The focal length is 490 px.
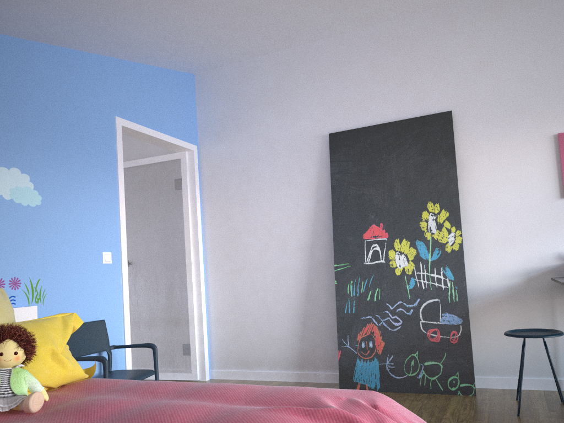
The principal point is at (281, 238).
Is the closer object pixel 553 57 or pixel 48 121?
pixel 48 121

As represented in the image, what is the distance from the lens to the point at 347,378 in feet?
11.9

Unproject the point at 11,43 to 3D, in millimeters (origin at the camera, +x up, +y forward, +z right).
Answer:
(1138, 2854, -1581)

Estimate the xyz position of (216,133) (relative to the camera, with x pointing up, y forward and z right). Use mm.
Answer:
(966, 4474, -604)

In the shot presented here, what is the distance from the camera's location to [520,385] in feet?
9.28

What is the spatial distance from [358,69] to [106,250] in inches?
94.6

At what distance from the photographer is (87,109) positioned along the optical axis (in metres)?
3.34

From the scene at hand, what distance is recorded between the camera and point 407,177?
144 inches

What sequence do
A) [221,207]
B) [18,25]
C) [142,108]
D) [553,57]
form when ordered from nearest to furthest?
[18,25], [553,57], [142,108], [221,207]

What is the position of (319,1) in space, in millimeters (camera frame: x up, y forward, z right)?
(1514, 3116, 238)

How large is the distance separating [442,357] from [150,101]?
117 inches

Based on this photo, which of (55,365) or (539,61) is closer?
(55,365)

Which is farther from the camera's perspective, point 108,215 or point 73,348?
point 108,215

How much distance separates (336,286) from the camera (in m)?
3.77

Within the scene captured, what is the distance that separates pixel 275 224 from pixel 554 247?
211 cm

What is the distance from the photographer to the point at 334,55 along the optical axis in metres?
4.02

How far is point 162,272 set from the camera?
451cm

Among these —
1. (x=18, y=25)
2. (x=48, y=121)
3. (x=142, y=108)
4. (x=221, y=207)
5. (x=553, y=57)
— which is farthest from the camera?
(x=221, y=207)

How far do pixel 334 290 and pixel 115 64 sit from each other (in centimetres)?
241

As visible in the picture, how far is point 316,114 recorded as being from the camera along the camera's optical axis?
407 cm

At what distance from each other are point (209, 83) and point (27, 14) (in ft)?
6.82

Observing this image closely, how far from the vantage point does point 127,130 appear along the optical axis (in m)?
3.76

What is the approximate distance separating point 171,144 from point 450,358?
2.80m
